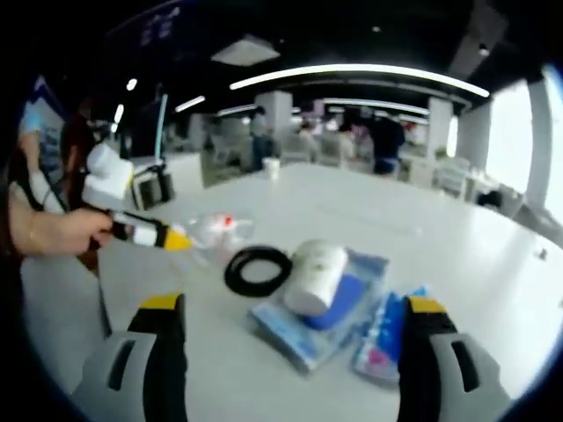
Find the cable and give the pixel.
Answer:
[257,268]

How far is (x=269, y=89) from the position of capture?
5.026 meters

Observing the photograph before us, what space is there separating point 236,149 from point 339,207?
3.860 meters

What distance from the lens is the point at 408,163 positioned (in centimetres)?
254.0

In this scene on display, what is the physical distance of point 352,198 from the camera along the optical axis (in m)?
0.621

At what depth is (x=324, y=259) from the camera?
0.703 feet

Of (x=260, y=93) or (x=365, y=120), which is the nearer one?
(x=365, y=120)

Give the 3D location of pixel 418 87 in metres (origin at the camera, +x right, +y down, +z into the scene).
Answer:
(3.365, -3.328, 3.142)

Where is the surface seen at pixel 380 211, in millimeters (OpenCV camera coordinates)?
(279, -9, 527)

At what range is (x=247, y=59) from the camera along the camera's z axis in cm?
251.1

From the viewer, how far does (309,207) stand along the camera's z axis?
543 mm

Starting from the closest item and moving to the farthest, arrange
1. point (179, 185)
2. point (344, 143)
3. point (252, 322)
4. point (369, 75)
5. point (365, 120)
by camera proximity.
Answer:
point (252, 322), point (179, 185), point (344, 143), point (365, 120), point (369, 75)

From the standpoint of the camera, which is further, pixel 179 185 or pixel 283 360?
pixel 179 185

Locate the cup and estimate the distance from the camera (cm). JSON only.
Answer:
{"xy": [317, 274], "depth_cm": 19.8}

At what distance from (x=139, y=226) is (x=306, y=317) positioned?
0.238 meters

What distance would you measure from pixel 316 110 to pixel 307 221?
3269mm

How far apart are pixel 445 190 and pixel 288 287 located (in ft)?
10.437

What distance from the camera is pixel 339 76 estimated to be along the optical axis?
4039 mm

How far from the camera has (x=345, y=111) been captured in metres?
2.967
